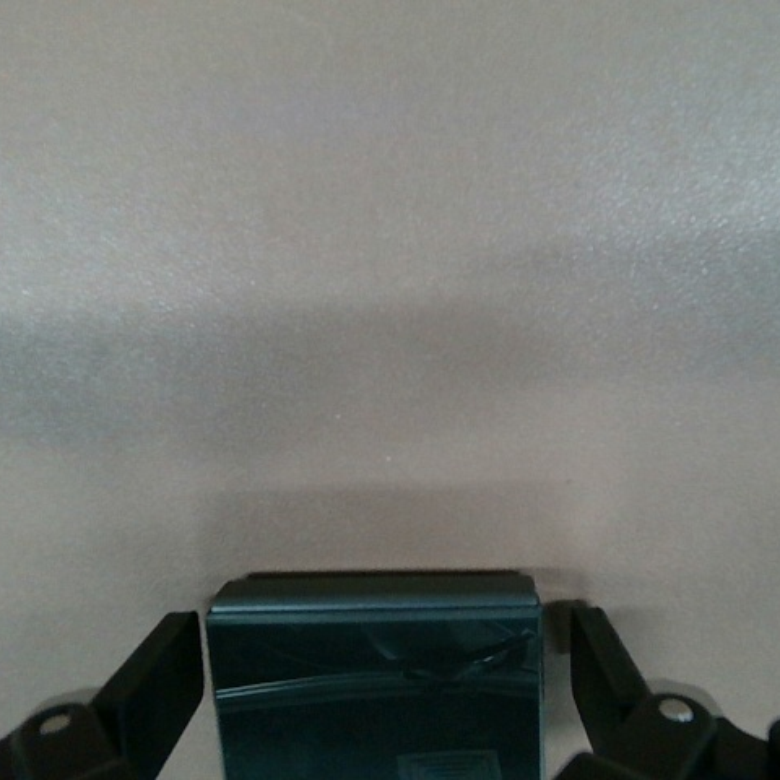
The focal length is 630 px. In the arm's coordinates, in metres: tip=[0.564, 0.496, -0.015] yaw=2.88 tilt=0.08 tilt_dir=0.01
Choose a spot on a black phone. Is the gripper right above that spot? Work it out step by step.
Black phone: at (372, 667)
Where the gripper would land: (386, 621)
Error right in the image ≈ 0.002 m
Error up in the image ≈ 0.008 m (measured in the arm's xy plane; from this camera angle, the point appears below the landing spot)
Image right, in the arm's axes = (cos(yaw), sin(yaw)) = (cos(2.88), sin(2.88)) = (-0.966, 0.259)
Image up, in the arm's axes = (-sin(yaw), cos(yaw)) = (-0.259, -0.966)
Move = error right × image right + error up × image up = 0.002 × (-0.966, 0.259) + 0.008 × (-0.259, -0.966) = (-0.004, -0.007) m
Target = tip + move = (0.564, 0.496) + (-0.004, -0.007) = (0.560, 0.489) m
Length of the move = √((-0.004)² + (-0.007)²) = 0.008 m
Lined up (within 0.02 m)? 0.008 < 0.02, so yes
